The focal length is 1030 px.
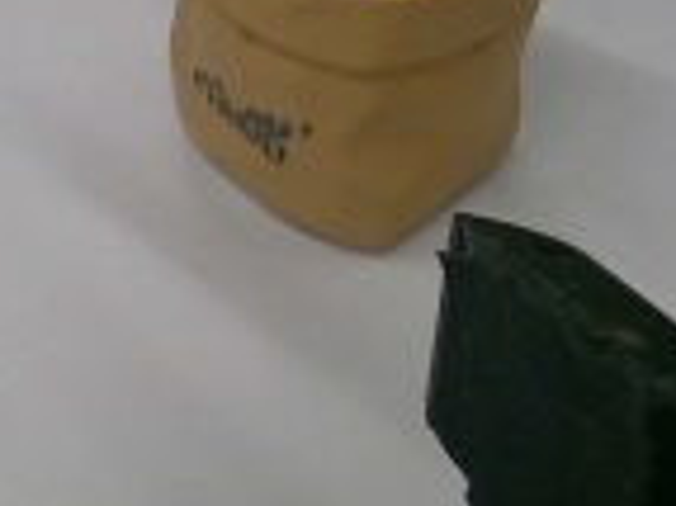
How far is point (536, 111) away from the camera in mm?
286

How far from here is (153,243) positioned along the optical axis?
25.5 cm

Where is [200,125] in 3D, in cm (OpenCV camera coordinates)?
(-3.4, -3.2, 25.8)

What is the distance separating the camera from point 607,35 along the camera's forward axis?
1.001ft

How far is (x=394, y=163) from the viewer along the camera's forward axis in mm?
232

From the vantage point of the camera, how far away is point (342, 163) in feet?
0.759

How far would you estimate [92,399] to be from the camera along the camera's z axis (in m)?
0.226

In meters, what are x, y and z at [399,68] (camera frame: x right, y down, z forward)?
(0.011, -0.036, 0.211)

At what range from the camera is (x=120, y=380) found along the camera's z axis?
0.229 m

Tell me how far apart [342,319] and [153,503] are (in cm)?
6.1

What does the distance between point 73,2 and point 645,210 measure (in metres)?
0.176

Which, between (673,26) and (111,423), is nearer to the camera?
(111,423)

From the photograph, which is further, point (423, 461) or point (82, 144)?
point (82, 144)

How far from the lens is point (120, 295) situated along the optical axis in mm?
245

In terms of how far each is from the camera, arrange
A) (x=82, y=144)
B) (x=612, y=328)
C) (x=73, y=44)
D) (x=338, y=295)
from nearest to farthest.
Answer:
(x=612, y=328) < (x=338, y=295) < (x=82, y=144) < (x=73, y=44)

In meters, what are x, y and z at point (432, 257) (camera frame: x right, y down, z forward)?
(0.021, 0.001, 0.254)

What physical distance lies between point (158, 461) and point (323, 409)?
0.037 m

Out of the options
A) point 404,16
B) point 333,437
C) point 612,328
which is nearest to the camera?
point 612,328

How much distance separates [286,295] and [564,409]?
0.162m

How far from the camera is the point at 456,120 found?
23.1 centimetres

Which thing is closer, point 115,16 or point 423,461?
point 423,461

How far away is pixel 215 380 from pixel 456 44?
87mm
